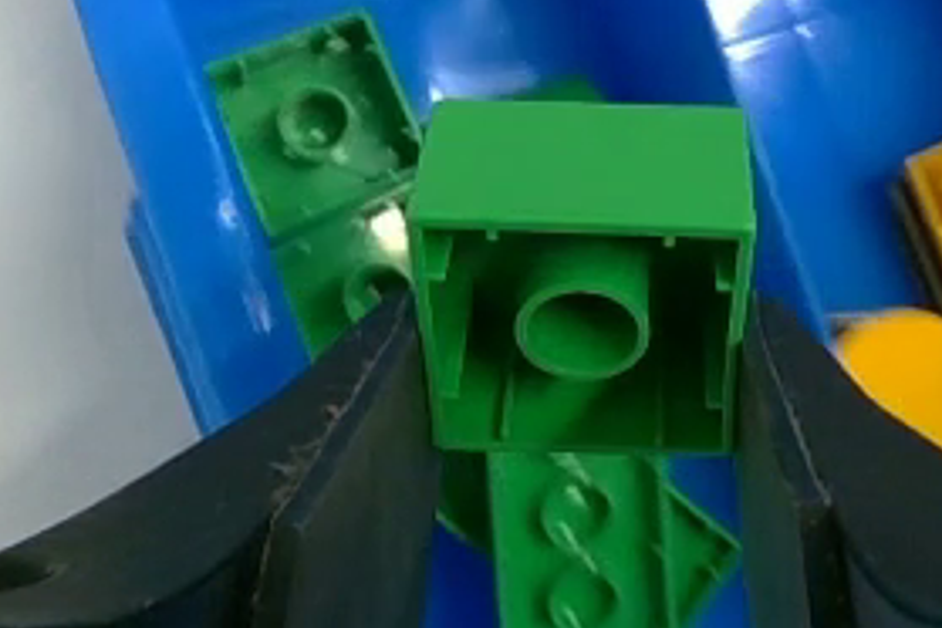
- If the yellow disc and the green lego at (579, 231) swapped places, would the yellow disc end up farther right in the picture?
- No
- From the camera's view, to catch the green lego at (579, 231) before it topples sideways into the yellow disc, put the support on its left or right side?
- Right
